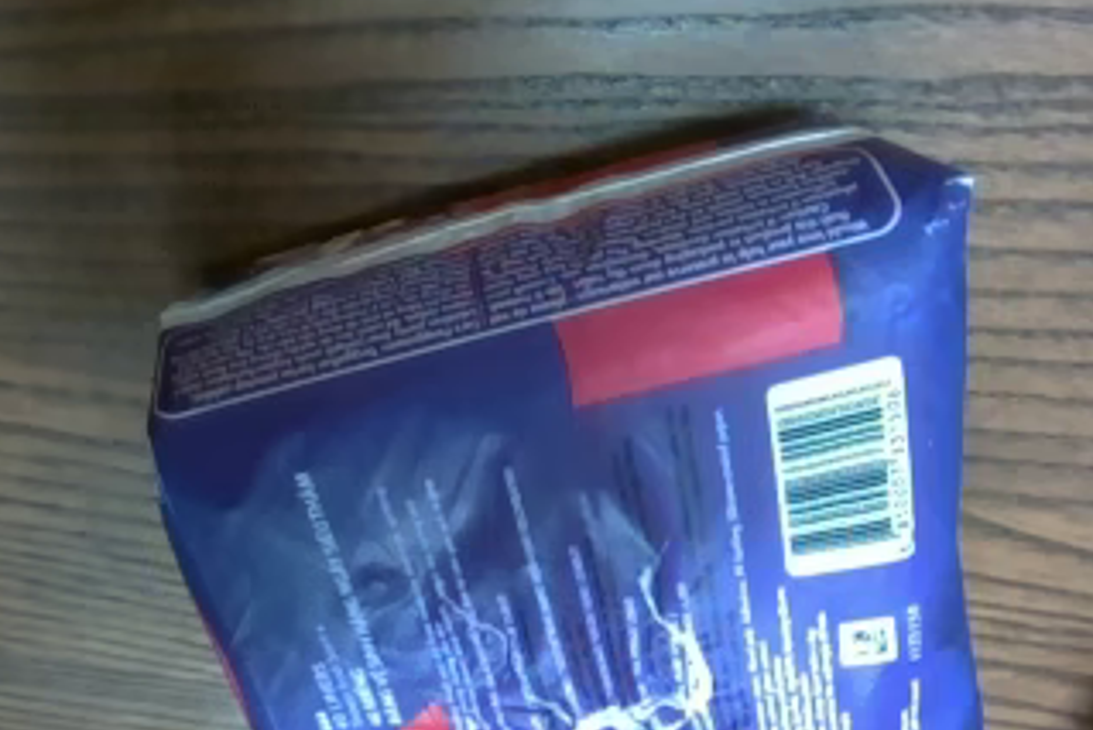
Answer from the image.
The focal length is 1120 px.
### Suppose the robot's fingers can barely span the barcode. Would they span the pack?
No.

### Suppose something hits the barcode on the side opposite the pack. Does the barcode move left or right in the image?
Left.

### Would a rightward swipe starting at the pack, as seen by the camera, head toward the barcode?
Yes.

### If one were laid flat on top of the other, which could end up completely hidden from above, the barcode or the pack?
The barcode.

